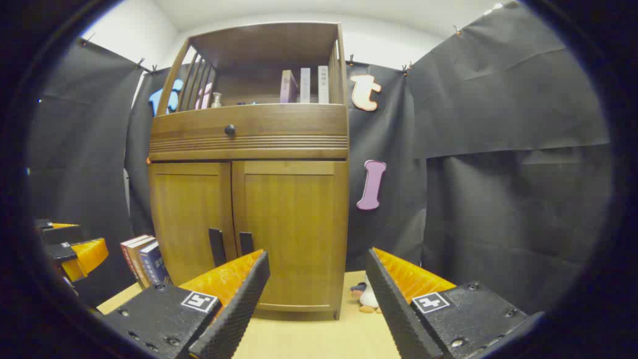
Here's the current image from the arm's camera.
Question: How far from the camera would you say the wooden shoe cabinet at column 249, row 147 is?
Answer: 17.0 inches

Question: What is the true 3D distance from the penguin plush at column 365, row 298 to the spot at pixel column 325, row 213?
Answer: 16.6 inches

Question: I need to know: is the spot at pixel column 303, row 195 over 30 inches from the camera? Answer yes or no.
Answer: no

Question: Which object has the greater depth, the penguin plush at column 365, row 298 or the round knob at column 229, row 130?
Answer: the penguin plush

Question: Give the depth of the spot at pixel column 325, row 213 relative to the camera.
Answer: 17.7 inches

